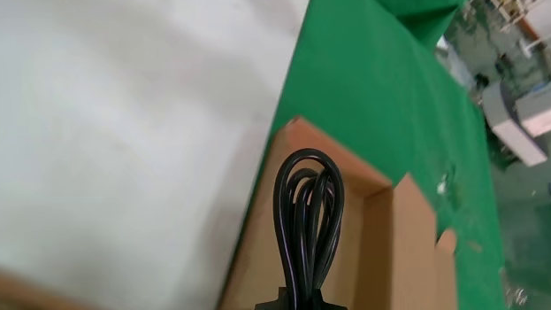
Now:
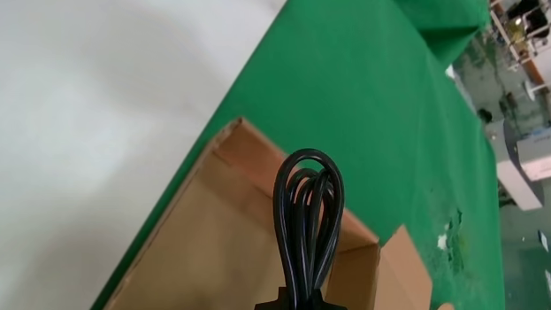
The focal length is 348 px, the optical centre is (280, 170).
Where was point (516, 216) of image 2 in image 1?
[523, 172]
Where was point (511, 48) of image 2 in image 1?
[501, 9]
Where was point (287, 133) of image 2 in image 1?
[319, 121]
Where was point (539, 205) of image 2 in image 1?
[543, 159]
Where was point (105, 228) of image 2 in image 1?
[235, 189]
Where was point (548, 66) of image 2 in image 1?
[542, 21]
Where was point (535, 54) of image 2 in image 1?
[525, 12]
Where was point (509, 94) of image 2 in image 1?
[504, 55]
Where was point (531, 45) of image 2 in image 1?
[520, 4]
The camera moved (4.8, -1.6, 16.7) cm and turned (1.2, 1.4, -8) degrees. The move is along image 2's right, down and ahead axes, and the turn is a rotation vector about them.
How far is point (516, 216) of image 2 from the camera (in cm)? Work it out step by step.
In image 1: (523, 172)
Lens distortion: small
With the camera's turn undone = (523, 172) rotated by (-1.2, -1.4, 8) degrees = (508, 212)
Disparity in x = 508 - 516 = -8 px, too small to triangulate
Depth ≈ 306.2 cm
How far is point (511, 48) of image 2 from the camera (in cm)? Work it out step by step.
In image 1: (501, 9)
Lens distortion: small
With the camera's turn undone = (501, 9) rotated by (-1.2, -1.4, 8) degrees = (507, 51)
Disparity in x = 507 - 511 = -4 px, too small to triangulate
Depth ≈ 482.7 cm
